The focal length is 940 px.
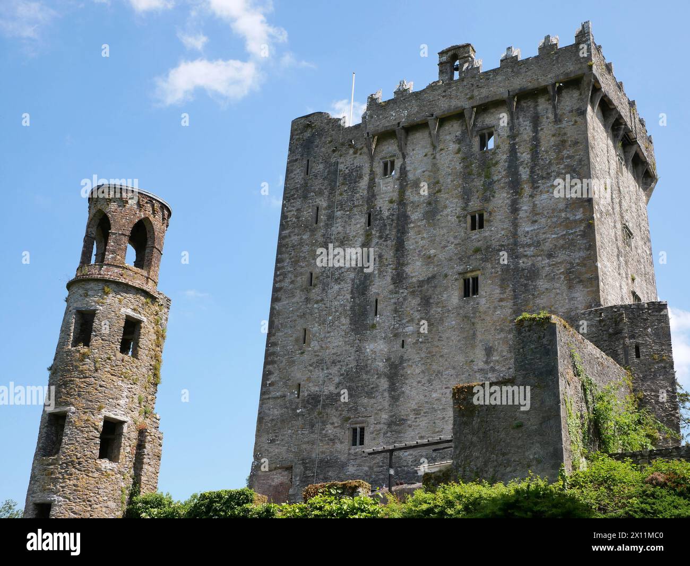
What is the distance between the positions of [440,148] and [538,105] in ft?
14.6

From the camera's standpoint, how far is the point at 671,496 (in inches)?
873

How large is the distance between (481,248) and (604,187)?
543 centimetres

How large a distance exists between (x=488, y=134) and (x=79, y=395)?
19335mm

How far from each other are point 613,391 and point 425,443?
20.3 ft

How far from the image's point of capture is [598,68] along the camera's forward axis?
3775 centimetres

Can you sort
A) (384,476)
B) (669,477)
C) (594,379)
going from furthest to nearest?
(384,476) → (594,379) → (669,477)

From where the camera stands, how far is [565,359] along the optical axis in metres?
26.0

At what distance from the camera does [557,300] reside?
34.1 m

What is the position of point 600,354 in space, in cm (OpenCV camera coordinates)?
(795, 223, 2916)

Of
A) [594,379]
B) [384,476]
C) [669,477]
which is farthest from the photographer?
[384,476]

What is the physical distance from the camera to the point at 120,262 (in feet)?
117

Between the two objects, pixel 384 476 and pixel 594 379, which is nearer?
pixel 594 379

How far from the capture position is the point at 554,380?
2523 cm

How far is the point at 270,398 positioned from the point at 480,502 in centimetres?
1723

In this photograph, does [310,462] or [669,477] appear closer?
[669,477]

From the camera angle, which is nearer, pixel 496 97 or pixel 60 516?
pixel 60 516

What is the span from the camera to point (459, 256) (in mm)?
37094

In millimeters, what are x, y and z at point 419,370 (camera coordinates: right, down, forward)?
(2838, 3346, 35844)

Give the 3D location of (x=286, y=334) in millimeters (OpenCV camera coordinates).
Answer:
(-2502, 2208, 39906)

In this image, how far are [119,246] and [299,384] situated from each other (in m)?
9.15

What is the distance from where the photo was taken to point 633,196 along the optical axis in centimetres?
4078

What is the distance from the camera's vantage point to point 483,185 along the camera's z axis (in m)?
37.8
